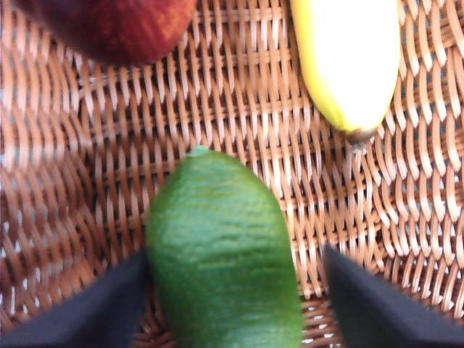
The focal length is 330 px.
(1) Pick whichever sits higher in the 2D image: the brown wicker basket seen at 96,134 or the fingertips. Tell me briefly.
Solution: In the 2D image, the brown wicker basket seen at 96,134 appears higher than the fingertips.
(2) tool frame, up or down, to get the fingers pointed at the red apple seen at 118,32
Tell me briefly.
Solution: The gripper should go up.
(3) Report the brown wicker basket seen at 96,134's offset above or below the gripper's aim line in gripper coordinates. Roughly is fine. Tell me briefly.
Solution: You'd move 4 cm up.
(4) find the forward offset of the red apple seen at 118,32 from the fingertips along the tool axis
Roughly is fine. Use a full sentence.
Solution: Measured along the approach axis, the fingertips are short of the red apple seen at 118,32 by 1 cm.
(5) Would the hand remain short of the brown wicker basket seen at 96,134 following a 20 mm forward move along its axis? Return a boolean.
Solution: true
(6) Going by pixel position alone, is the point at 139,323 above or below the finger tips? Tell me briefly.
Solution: In the image, the point at 139,323 is below the finger tips.
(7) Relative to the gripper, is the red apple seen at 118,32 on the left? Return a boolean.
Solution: true
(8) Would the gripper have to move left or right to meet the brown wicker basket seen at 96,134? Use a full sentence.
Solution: With respect to the fingers, the brown wicker basket seen at 96,134 is located on the left.
